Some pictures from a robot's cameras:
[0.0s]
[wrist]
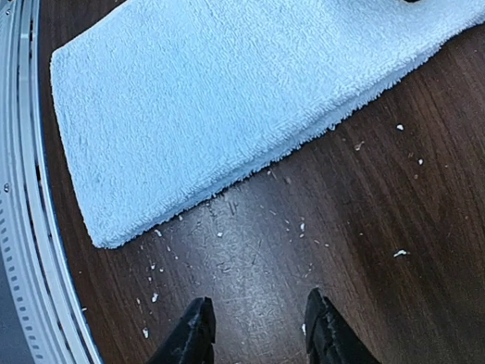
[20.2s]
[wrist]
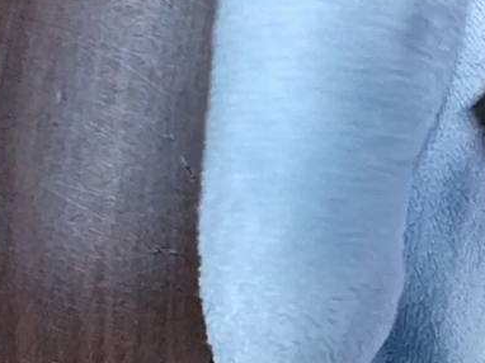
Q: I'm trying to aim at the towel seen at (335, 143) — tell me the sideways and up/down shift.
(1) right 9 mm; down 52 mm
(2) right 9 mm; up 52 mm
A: 2
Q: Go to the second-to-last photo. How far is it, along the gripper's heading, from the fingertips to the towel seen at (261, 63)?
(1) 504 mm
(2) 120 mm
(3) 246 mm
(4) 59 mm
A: 2
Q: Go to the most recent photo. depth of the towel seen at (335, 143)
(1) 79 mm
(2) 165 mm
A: 1
